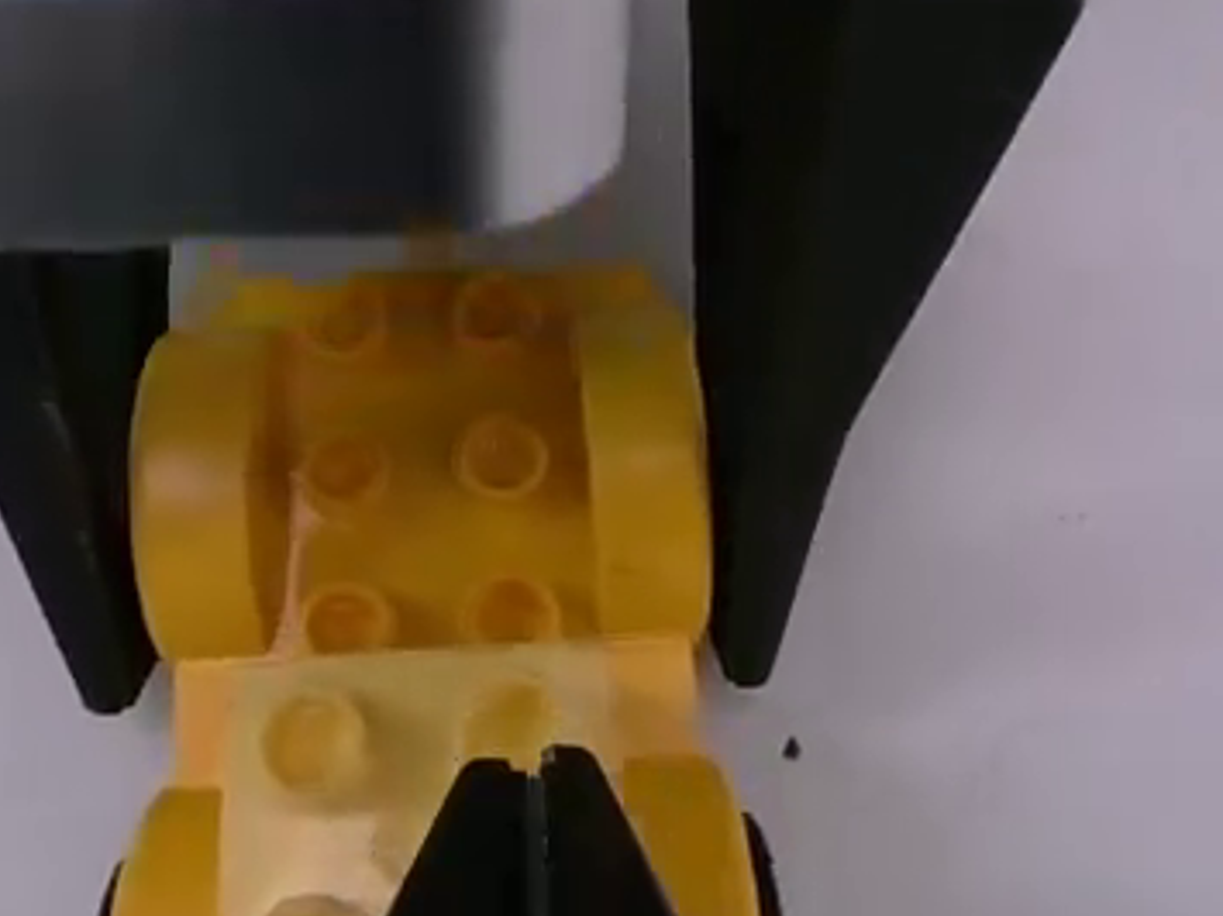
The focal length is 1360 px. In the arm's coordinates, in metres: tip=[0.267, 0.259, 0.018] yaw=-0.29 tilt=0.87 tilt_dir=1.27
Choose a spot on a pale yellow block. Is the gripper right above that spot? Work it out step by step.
Pale yellow block: pixel (415, 773)
Going straight down, the gripper lands at: (526, 869)
Gap right in the picture ≈ -0.011 m
Gap up in the picture ≈ 0.007 m
Picture right, in the arm's axes = (cos(yaw), sin(yaw)) = (cos(-0.29), sin(-0.29)) = (0.958, -0.286)
Picture up, in the arm's axes = (-sin(yaw), cos(yaw)) = (0.286, 0.958)
Move = gap right · picture right + gap up · picture up = -0.011 · (0.958, -0.286) + 0.007 · (0.286, 0.958) = (-0.009, 0.010) m
Goal = tip + move = (0.267, 0.259) + (-0.009, 0.010) = (0.258, 0.269) m
Distance to move = √((-0.009)² + 0.010²) = 0.013 m
Lined up (within 0.02 m)? 0.013 < 0.02, so yes
